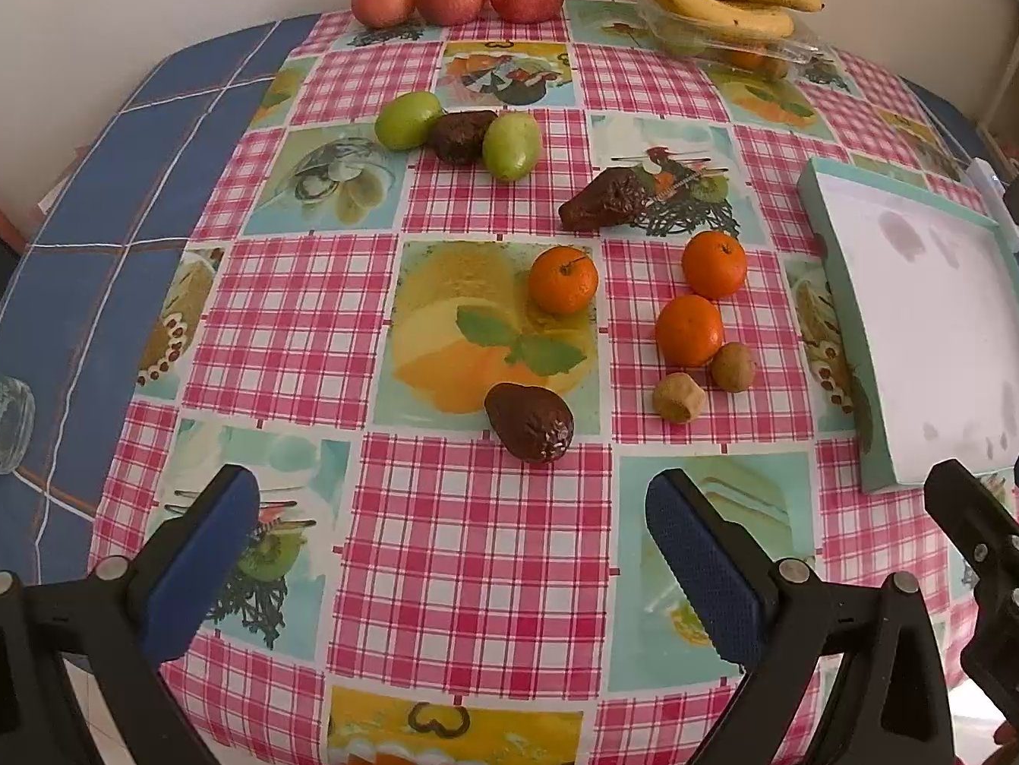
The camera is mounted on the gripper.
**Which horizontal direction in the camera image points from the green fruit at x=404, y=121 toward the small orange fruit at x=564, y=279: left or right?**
right

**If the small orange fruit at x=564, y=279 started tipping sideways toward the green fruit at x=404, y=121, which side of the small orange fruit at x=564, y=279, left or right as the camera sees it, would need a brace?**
left

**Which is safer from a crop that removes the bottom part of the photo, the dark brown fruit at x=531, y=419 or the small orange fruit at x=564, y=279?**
the small orange fruit

